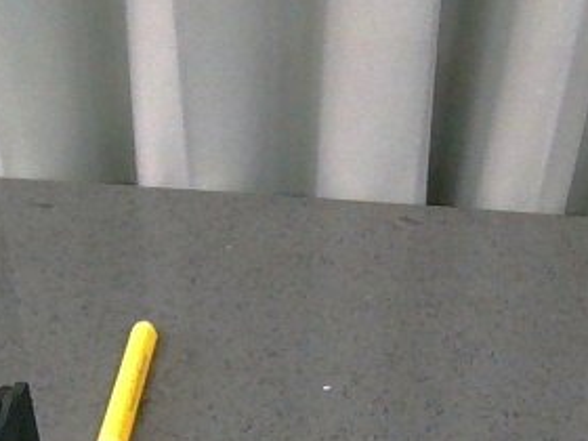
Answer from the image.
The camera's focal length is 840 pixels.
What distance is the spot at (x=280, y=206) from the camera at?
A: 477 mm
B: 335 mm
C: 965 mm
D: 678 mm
D

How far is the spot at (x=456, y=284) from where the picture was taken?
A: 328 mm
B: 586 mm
B

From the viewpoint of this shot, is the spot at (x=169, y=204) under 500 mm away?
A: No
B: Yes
A

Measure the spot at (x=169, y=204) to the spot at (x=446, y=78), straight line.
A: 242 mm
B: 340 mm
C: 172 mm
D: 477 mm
A

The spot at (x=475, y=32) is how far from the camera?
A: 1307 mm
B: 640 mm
B

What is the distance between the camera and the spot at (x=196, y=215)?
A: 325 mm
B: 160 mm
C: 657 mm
C

